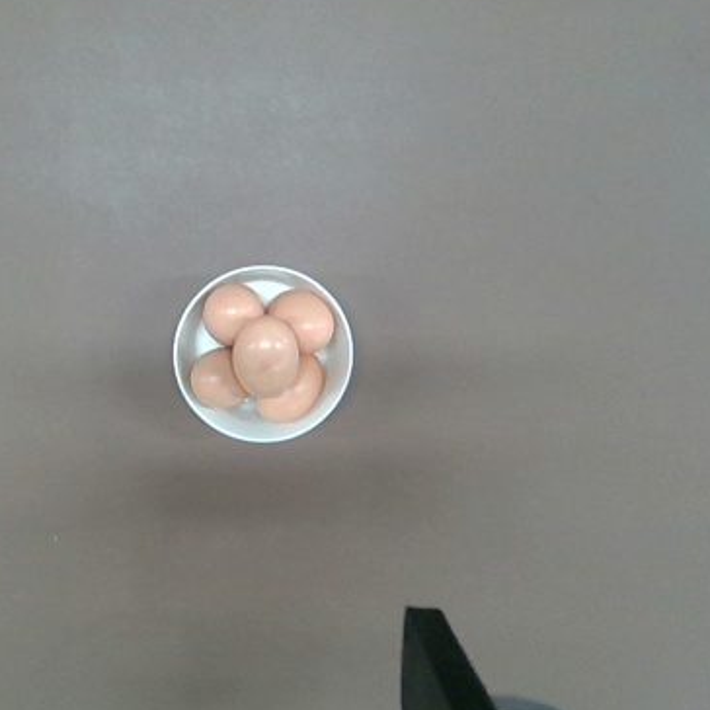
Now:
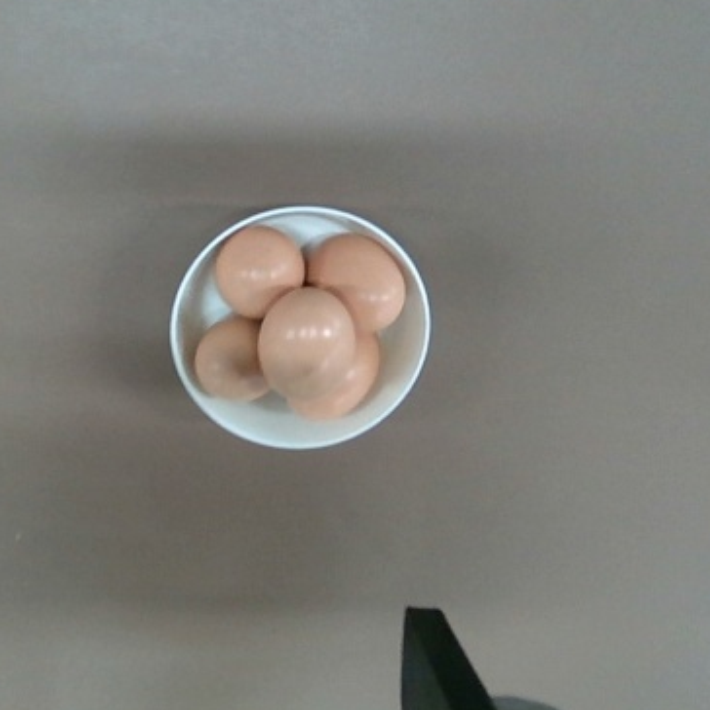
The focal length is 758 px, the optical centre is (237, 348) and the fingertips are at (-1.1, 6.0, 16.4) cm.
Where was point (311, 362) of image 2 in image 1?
[267, 362]
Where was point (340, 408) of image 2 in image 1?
[294, 413]
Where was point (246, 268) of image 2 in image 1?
[224, 307]
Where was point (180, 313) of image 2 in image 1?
[179, 346]
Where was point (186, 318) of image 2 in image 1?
[183, 351]
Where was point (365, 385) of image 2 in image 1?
[311, 396]
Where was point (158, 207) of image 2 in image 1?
[165, 279]
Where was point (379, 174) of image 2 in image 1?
[315, 252]
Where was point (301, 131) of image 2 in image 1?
[260, 223]
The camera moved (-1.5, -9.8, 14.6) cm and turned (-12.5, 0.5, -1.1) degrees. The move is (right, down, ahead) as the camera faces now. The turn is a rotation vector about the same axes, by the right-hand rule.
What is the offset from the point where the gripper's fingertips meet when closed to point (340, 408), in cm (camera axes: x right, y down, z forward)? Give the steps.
Same point in image 1: (294, 413)
Lens distortion: small
Without the rotation = (294, 413) rotated by (12.5, -0.5, 1.1) degrees = (288, 248)
Disparity in y = 248 - 408 = -160 px
Pixels from centre = 248 - 348 = -100 px
Depth = (focal length × move down - pixels from centre × move ahead) / disparity = (758 × (-9.8) - (-100) × 14.6) / (-160) = (-7428.4 - (-1460)) / (-160) = -5968.4 / (-160) = 37.3 cm
Right of the camera = (x - centre x) × depth / focal length = (340 - 237) × 37.3 / 758 = 5.1 cm
Down from the camera = (y - centre y) × depth / focal length = (408 - 348) × 37.3 / 758 = 3.0 cm
Offset = (right, down, depth) - fingertips = (5.1, 3.0, 37.3) - (-1.1, 6.0, 16.4) = (6.2, -3.0, 20.9) cm
Between the fingers? no
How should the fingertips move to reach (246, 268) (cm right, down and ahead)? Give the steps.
Same point in image 1: (224, 307)
Lens distortion: small
Without the rotation = (224, 307) rotated by (12.5, -0.5, 1.1) degrees = (219, 136)
Disparity in y = 136 - 268 = -132 px
Pixels from centre = 136 - 348 = -212 px
Depth = (focal length × move down - pixels from centre × move ahead) / disparity = (758 × (-9.8) - (-212) × 14.6) / (-132) = (-7428.4 - (-3095.2)) / (-132) = -4333.2 / (-132) = 32.8 cm
Right of the camera = (x - centre x) × depth / focal length = (246 - 237) × 32.8 / 758 = 0.4 cm
Down from the camera = (y - centre y) × depth / focal length = (268 - 348) × 32.8 / 758 = -3.5 cm
Offset = (right, down, depth) - fingertips = (0.4, -3.5, 32.8) - (-1.1, 6.0, 16.4) = (1.5, -9.5, 16.4) cm
Between the fingers? no
